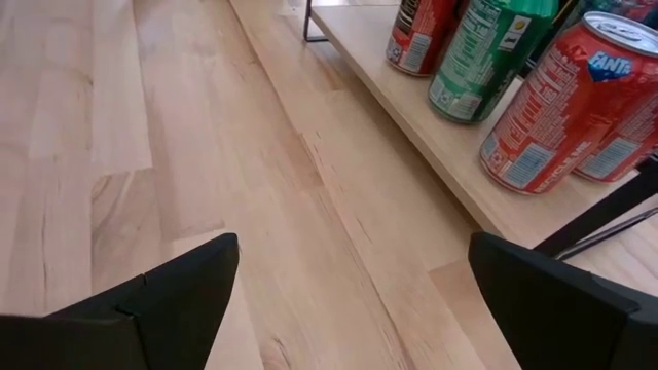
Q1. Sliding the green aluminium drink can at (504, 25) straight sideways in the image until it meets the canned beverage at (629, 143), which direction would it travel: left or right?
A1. right

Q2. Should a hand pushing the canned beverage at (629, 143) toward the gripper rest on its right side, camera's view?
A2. yes

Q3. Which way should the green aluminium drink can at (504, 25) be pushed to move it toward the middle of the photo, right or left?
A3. left

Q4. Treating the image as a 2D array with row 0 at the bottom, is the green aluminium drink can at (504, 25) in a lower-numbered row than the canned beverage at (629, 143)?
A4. no

